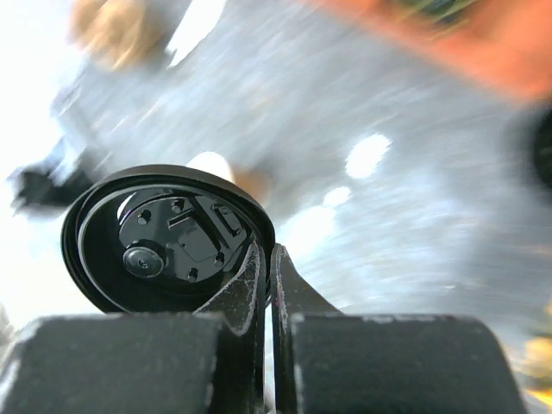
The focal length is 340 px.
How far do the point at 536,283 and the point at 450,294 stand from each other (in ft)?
0.230

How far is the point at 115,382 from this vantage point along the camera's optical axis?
0.101ft

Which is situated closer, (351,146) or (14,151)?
(351,146)

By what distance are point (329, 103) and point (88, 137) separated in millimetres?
575

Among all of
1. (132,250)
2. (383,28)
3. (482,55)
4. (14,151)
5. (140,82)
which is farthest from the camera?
(14,151)

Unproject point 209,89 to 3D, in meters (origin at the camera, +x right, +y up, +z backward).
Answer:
(-0.100, 0.182, -0.517)

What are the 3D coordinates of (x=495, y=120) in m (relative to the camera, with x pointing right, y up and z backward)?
(0.204, 0.081, -0.308)

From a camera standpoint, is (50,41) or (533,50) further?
(50,41)

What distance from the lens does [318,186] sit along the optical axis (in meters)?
0.413

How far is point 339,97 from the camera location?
15.59 inches

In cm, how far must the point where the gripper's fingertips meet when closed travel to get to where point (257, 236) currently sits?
1.5

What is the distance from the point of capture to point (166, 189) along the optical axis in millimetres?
139

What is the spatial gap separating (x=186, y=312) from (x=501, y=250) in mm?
289

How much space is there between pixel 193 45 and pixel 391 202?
15.64 inches

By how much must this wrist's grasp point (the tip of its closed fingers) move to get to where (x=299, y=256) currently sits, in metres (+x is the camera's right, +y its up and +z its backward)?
(0.034, -0.041, -0.282)

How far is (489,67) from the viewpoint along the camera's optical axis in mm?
290

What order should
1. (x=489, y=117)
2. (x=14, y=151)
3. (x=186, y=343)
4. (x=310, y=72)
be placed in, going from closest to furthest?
(x=186, y=343), (x=489, y=117), (x=310, y=72), (x=14, y=151)

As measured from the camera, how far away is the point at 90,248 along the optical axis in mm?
144

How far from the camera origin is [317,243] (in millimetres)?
415

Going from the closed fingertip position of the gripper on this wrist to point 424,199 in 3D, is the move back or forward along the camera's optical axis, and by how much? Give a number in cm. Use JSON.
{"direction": "forward", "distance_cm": 19.5}

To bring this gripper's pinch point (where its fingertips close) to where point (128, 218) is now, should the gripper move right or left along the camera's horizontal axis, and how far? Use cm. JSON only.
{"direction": "left", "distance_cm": 6.1}

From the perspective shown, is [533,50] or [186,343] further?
[533,50]

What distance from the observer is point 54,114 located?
814 millimetres

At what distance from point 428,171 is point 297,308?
0.307m

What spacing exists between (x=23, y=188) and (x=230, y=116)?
0.387 m

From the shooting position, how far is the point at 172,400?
3.0cm

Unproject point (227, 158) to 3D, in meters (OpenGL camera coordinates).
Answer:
(-0.070, 0.073, -0.499)
